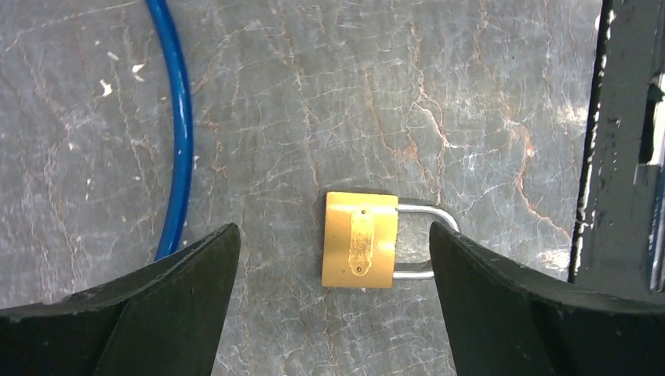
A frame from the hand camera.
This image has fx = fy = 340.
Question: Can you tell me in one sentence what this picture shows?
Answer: A brass padlock with a silver shackle lies on a worn, cracked grey surface between two dark gripper fingers.

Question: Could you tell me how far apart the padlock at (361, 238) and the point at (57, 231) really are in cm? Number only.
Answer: 21.0

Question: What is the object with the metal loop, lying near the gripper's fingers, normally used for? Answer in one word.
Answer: Locking

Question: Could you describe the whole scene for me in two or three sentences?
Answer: A brass-coloured padlock rests on a grey, scratched surface with rusty-looking cracks and many pale flecks. A blue cord or tube curves down the left side, and a dark, strip-like object runs along the right edge. Two black gripper fingers reach in from the bottom corners.

